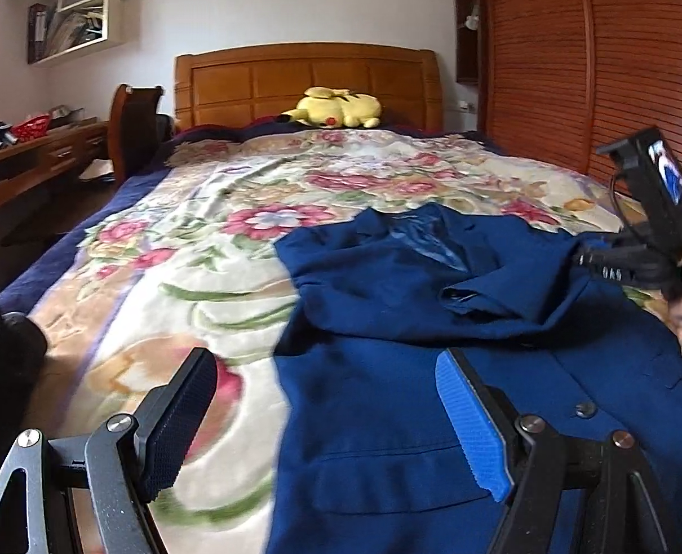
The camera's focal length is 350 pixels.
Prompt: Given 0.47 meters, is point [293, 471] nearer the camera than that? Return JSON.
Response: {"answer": true}

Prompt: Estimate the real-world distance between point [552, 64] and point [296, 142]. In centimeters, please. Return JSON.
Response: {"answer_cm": 109.2}

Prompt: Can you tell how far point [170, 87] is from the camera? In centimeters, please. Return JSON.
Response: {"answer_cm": 145.0}

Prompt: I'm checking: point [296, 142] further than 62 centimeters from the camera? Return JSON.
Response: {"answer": true}

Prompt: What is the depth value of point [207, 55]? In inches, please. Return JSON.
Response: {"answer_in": 54.3}

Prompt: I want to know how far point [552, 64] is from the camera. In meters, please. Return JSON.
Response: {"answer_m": 0.964}

